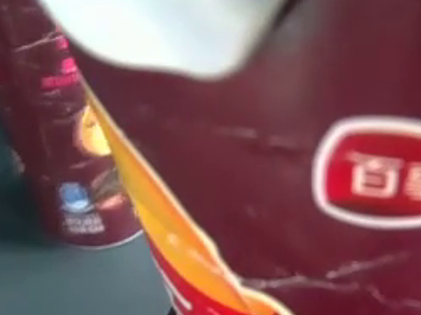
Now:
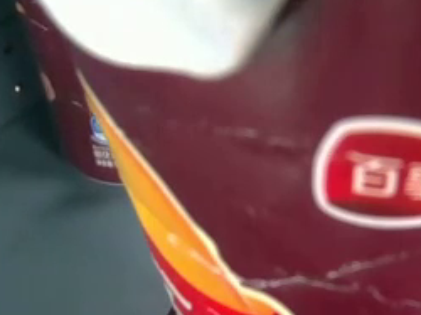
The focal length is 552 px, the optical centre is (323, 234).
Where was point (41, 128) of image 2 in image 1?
[13, 195]
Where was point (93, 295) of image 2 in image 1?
out of view
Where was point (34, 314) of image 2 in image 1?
out of view
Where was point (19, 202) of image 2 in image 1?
out of view
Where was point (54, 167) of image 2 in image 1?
[27, 234]
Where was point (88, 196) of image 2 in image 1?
[62, 262]
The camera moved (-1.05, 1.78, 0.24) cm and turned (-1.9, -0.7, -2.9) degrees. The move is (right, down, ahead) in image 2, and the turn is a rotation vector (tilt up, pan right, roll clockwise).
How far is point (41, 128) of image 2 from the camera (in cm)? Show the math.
Match in image 1: (13, 195)
Lens distortion: small
Corrected for the turn = (13, 195) rotated by (1.9, 0.7, 2.9) degrees = (24, 161)
Disparity in y = 161 - 128 = 33 px
Pixels from centre = 161 - 234 = -73 px
Depth = (focal length * move down - pixels from centre * move ahead) / disparity = (552 * 1.78 - (-73) * 0.24) / 33 = (982.56 - (-17.52)) / 33 = 1000.08 / 33 = 30.3 cm
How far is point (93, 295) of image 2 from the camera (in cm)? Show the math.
Match in image 1: out of view, so can't triangulate
Depth by eye: about 25.1 cm
